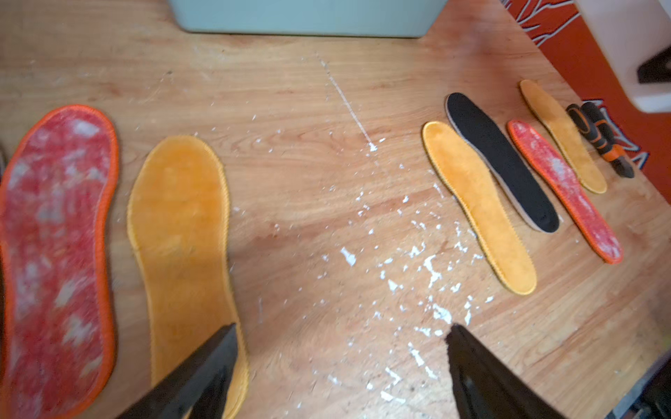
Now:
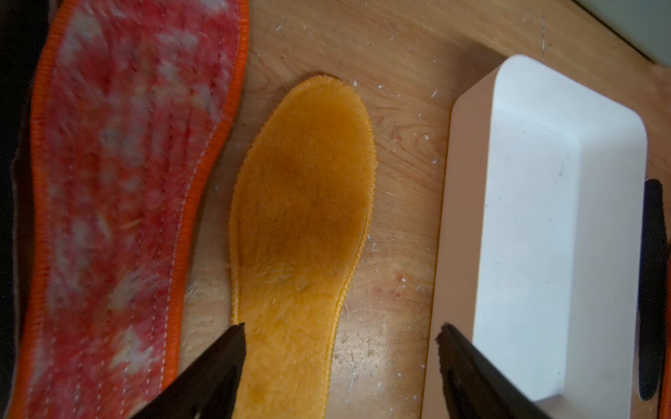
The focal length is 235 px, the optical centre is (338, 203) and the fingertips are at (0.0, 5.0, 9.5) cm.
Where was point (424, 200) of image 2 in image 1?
[272, 174]
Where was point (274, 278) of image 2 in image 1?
[167, 252]
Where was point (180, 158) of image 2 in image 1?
[86, 208]
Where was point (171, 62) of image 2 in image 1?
[72, 166]
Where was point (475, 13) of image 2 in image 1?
[265, 69]
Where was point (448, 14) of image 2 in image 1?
[247, 78]
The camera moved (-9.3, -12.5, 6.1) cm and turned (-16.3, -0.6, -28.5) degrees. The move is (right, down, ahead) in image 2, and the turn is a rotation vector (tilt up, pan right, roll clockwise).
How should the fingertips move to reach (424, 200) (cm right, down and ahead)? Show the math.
Same point in image 1: (272, 174)
Lens distortion: small
With the camera's turn undone = (272, 174) rotated by (16.3, 0.6, 28.5) degrees = (310, 73)
Disparity in y = 73 - 200 = -127 px
Pixels from centre = 73 - 203 = -130 px
Depth = (focal length * move down - pixels from centre * move ahead) / disparity = (235 * (-12.5) - (-130) * 6.1) / (-127) = (-2937.5 - (-793)) / (-127) = -2144.5 / (-127) = 16.9 cm
Right of the camera = (x - centre x) * depth / focal length = (424 - 338) * 16.9 / 235 = 6.2 cm
Down from the camera = (y - centre y) * depth / focal length = (200 - 203) * 16.9 / 235 = -0.2 cm
From the fingertips = (right, down, depth) - fingertips = (6.2, -0.2, 16.9) - (0.0, 5.0, 9.5) = (6.2, -5.2, 7.4) cm
Would closing now pinch that exact spot? no
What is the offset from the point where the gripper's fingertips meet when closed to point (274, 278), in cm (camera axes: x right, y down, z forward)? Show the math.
Same point in image 1: (167, 252)
Lens distortion: small
With the camera's turn undone = (167, 252) rotated by (16.3, 0.6, 28.5) degrees = (179, 98)
Disparity in y = 98 - 278 = -180 px
Pixels from centre = 98 - 203 = -105 px
Depth = (focal length * move down - pixels from centre * move ahead) / disparity = (235 * (-12.5) - (-105) * 6.1) / (-180) = (-2937.5 - (-640.5)) / (-180) = -2297 / (-180) = 12.8 cm
Right of the camera: about -3.5 cm
Down from the camera: about 3.8 cm
From the fingertips = (right, down, depth) - fingertips = (-3.5, 3.8, 12.8) - (0.0, 5.0, 9.5) = (-3.5, -1.2, 3.3) cm
Would closing now pinch that exact spot? no
